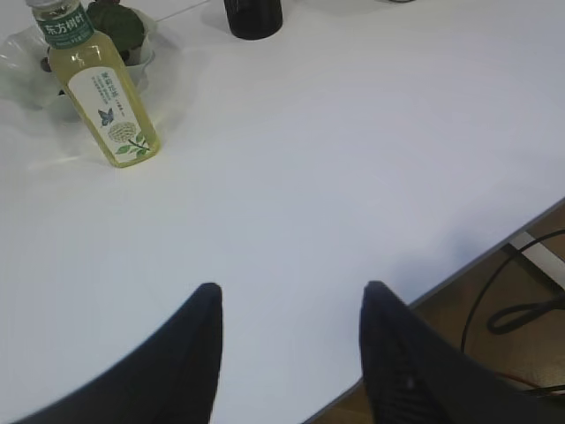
[request] does the gripper need to shift left to line up with the yellow-green bottle at (85, 61)
[reply] yes
[request] Robot, how far forward along the tool axis is the yellow-green bottle at (85, 61) from your fingertips?
[reply] 31.1 cm
[request] up/down in my cam frame to face the yellow-green bottle at (85, 61)
[reply] up
